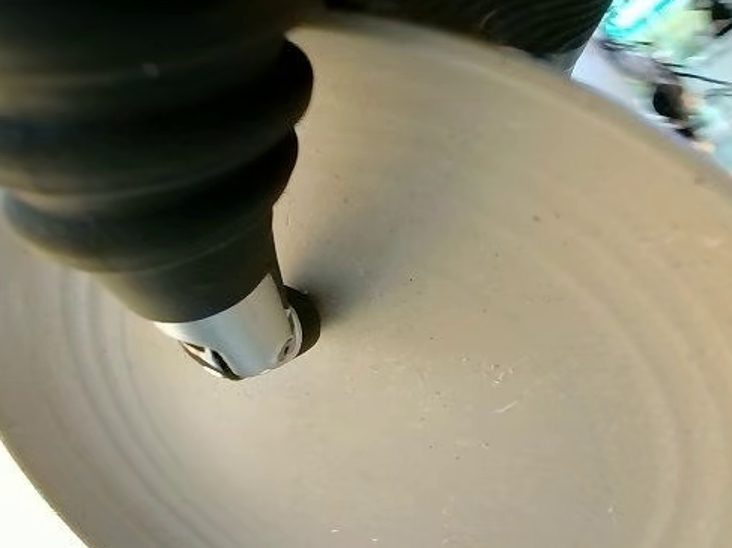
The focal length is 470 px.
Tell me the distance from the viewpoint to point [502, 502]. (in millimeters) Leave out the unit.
154
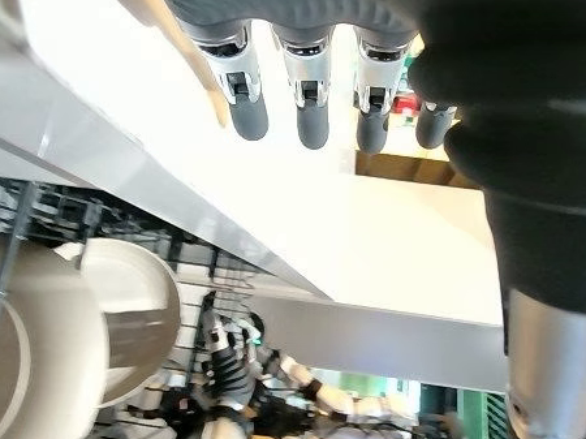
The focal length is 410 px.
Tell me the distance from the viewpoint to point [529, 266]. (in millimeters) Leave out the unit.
78
